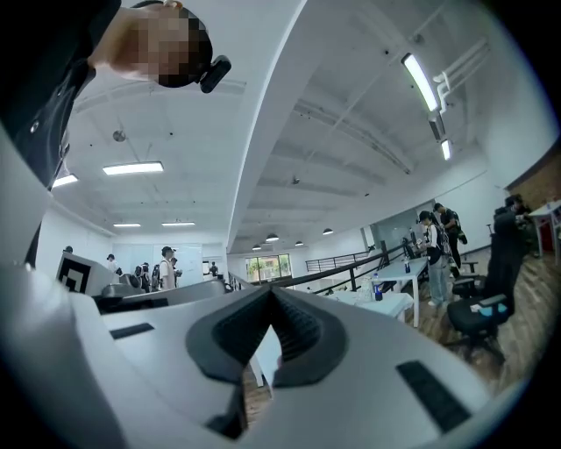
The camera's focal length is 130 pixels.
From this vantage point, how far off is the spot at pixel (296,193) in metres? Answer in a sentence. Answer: The spot at pixel (296,193) is at a depth of 4.72 m.
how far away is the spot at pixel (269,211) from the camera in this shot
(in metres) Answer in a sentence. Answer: From the viewpoint of this photo, the spot at pixel (269,211) is 5.78 m away.
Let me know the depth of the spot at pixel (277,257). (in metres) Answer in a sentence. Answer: In this image, the depth of the spot at pixel (277,257) is roughly 8.01 m.
